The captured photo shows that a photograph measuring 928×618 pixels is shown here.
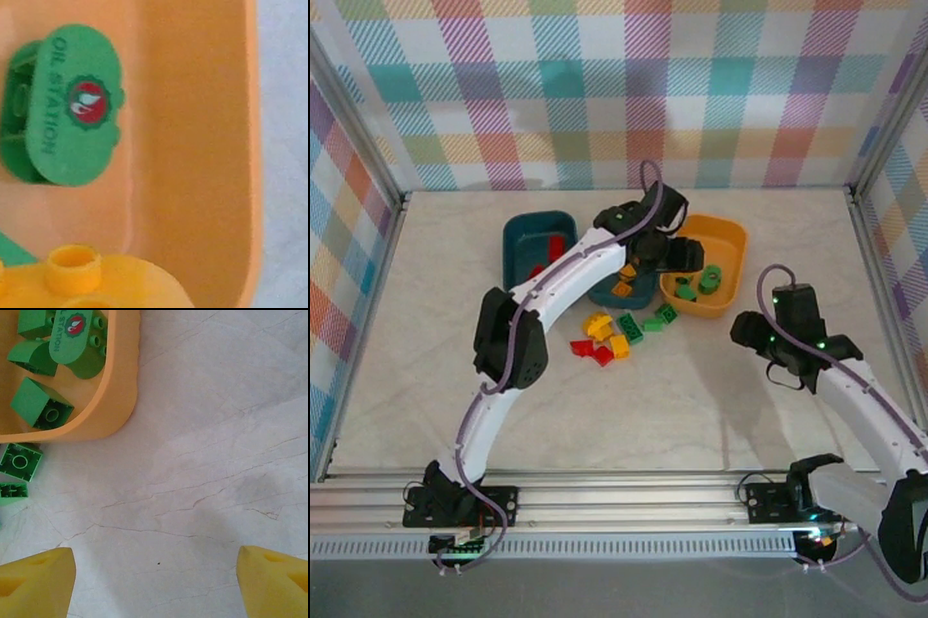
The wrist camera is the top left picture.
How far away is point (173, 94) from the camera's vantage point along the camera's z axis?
242mm

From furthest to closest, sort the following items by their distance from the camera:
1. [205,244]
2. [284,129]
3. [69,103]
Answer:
[284,129] > [205,244] > [69,103]

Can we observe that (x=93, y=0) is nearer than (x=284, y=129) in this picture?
Yes

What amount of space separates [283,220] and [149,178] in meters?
0.102

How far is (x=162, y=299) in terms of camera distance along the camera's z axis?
0.278 ft

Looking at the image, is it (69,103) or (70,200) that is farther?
(70,200)

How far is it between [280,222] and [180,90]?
0.117 meters

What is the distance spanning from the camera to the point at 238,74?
215 millimetres

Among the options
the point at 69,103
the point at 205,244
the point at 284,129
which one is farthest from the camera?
the point at 284,129

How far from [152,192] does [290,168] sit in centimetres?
10.5

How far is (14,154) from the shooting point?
209 millimetres

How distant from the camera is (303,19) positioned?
0.332 metres

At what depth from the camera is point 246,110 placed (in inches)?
8.33

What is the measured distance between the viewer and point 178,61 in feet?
0.787

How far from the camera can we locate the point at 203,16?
0.754ft

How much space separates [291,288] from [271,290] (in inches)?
0.61

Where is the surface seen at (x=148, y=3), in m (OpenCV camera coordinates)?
(-0.003, -0.070, 0.251)

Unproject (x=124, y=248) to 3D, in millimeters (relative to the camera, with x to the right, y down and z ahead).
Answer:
(-14, 44, 248)

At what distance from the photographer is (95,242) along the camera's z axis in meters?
0.240

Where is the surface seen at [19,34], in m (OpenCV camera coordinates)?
(-0.057, -0.052, 0.220)

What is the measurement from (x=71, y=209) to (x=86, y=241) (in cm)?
1.7
